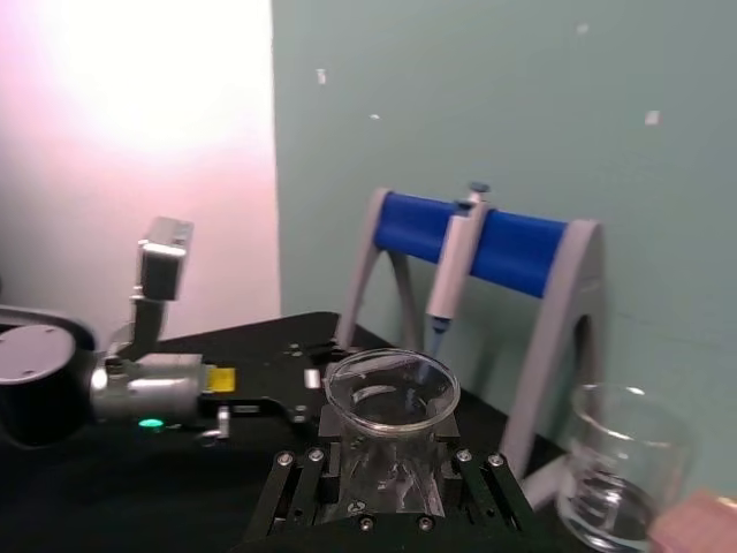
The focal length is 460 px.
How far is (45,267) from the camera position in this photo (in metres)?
0.891

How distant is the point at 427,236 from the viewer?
505mm

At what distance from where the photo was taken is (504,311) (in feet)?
1.852

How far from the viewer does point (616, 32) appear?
0.408 m

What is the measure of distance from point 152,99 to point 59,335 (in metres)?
0.715

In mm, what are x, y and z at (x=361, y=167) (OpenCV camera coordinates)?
(-8, -187, 779)

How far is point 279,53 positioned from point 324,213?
376 mm

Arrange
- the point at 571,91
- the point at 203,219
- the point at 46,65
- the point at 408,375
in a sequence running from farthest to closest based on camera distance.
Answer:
the point at 203,219, the point at 46,65, the point at 571,91, the point at 408,375

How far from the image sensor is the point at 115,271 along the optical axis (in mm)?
953

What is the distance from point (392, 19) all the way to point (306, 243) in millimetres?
482

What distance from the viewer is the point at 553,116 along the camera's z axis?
18.55 inches

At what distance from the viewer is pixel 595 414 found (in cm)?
42.0

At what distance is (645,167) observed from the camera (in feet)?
1.324

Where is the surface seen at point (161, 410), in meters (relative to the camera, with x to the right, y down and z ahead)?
(-0.157, 0.103, 0.347)

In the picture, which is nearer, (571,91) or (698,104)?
(698,104)

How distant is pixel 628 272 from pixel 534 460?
0.223 meters

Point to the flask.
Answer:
(392, 403)

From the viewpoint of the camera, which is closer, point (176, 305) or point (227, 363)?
point (227, 363)
